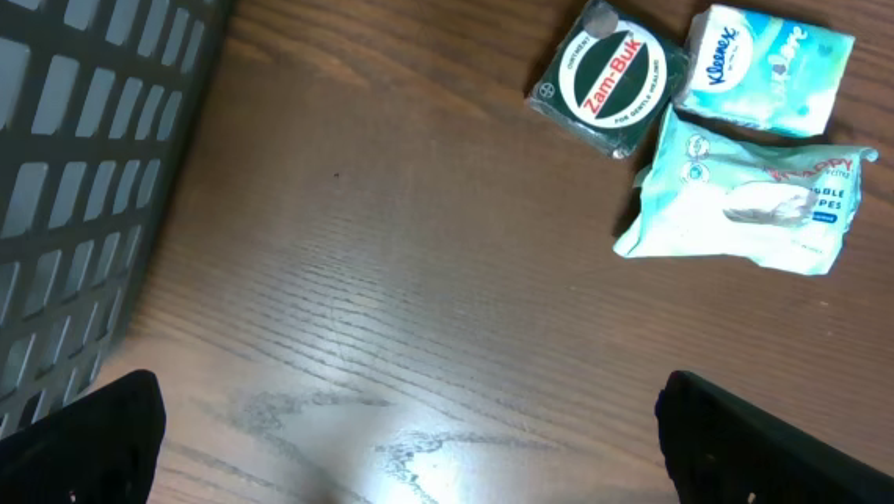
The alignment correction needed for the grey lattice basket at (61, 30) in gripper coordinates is 10 centimetres left and 6 centimetres up.
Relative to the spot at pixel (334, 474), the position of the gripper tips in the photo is higher.
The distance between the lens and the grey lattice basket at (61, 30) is 15 centimetres.
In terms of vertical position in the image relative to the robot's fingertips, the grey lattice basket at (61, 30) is further up.
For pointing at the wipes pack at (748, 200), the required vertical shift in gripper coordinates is down.
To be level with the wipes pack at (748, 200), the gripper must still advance 17 centimetres.
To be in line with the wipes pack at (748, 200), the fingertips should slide 18 centimetres right.
